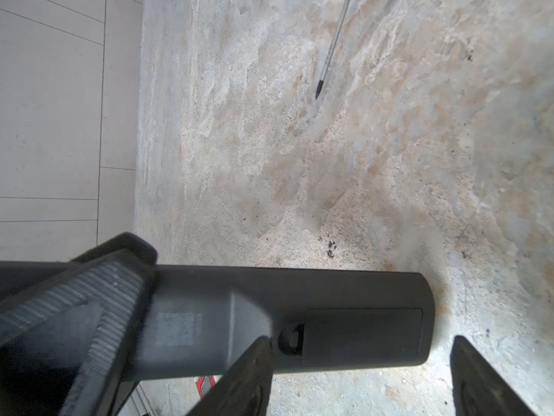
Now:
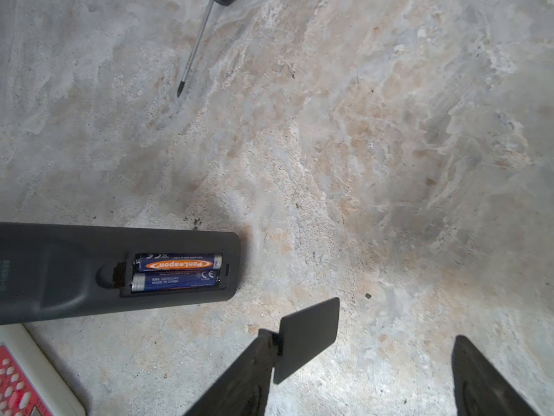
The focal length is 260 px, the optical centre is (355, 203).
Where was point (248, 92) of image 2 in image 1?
[398, 87]
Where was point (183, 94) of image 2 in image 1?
[322, 94]
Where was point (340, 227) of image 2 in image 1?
[541, 305]
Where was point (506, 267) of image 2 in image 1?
out of view
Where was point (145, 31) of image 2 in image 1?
[285, 24]
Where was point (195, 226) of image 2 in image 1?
[330, 250]
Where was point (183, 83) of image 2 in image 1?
[322, 81]
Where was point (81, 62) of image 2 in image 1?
[235, 66]
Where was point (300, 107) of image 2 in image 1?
[478, 107]
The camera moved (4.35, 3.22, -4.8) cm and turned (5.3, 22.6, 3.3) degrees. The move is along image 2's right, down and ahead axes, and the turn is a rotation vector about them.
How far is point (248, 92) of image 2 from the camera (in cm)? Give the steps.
Match in image 1: (398, 87)
Lens distortion: small, but non-square pixels can throw off triangulation
Estimated depth ≈ 19.9 cm
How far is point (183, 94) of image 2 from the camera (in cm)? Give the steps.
Match in image 1: (322, 94)
Lens distortion: small, but non-square pixels can throw off triangulation
Estimated depth ≈ 21.6 cm
